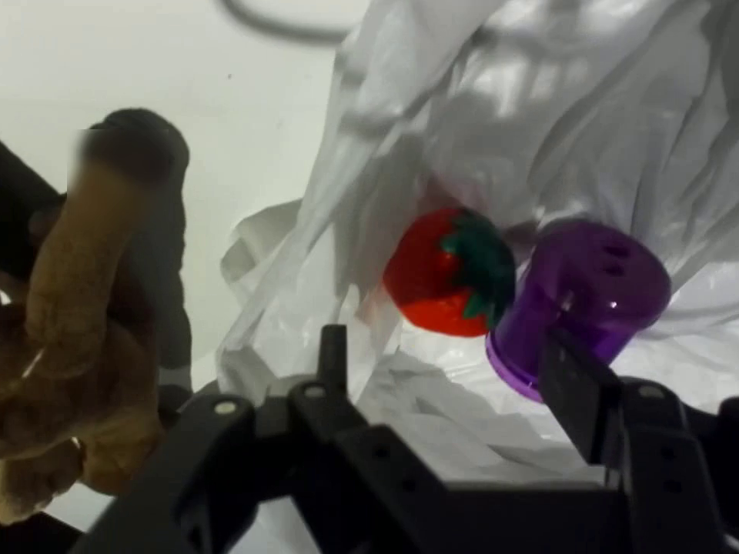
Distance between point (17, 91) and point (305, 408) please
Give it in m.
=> 0.173
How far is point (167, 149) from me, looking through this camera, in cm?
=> 20.9
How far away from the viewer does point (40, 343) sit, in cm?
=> 19.0
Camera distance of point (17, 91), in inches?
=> 7.9
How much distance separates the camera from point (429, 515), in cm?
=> 7.9
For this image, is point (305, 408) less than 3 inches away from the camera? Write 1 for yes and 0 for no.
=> 0
